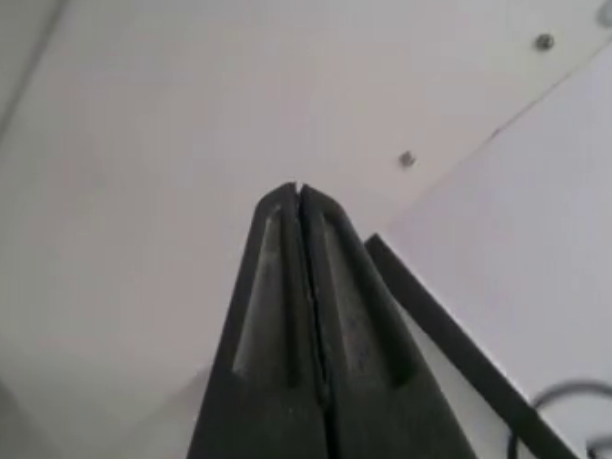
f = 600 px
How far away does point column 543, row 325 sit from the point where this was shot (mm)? 1400 millimeters.
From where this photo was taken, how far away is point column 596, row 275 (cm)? 132.9 centimeters.
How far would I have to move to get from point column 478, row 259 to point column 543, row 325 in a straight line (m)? 0.215 meters.
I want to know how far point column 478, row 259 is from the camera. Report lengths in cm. 137.9 centimeters.
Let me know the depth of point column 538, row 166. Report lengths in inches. 50.8 inches.
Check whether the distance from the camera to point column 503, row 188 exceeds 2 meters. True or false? False.
